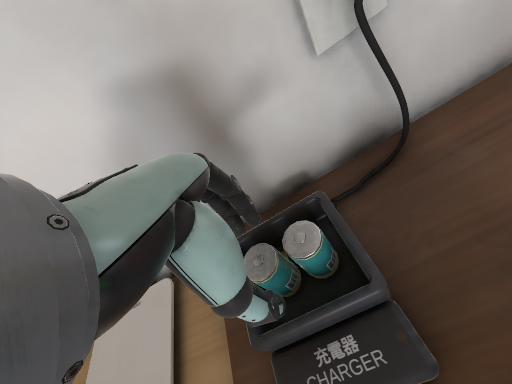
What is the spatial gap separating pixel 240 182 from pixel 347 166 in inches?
5.70

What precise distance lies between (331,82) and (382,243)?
0.174 metres

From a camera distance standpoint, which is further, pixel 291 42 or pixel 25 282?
pixel 291 42

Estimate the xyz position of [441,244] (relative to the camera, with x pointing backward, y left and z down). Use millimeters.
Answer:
(-205, -169, 48)

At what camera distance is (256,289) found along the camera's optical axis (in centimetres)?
11.9

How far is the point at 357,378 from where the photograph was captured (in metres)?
0.154

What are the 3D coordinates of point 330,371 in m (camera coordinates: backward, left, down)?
(-0.163, -0.054, 0.130)

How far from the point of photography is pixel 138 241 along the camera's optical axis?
0.064m

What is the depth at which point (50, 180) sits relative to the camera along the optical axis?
0.228m

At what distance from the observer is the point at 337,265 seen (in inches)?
8.11

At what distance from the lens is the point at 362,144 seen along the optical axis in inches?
12.02

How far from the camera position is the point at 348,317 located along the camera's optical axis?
177 mm

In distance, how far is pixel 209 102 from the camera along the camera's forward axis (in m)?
0.216

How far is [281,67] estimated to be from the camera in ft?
0.694

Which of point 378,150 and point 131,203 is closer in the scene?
point 131,203

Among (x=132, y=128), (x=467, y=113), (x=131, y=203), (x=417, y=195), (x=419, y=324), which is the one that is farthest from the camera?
(x=467, y=113)

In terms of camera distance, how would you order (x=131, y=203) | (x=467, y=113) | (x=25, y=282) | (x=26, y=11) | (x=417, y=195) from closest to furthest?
(x=25, y=282), (x=131, y=203), (x=26, y=11), (x=417, y=195), (x=467, y=113)

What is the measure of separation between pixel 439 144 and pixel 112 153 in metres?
0.354

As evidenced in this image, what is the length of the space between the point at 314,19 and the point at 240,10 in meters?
0.061

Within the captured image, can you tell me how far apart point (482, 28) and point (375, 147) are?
5.97 inches

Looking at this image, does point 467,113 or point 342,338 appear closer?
point 342,338

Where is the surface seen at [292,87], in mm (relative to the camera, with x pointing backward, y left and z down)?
(-227, -37, -106)

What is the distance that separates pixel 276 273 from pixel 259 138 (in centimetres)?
14.9
